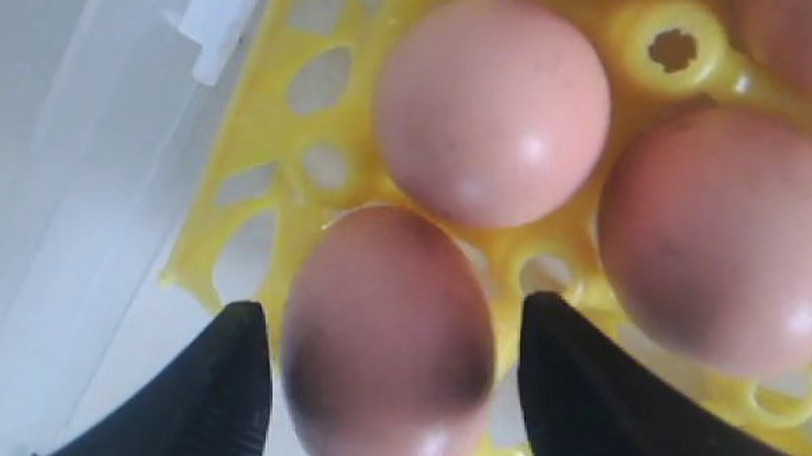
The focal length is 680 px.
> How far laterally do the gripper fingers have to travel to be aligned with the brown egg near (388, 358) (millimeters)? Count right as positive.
-1
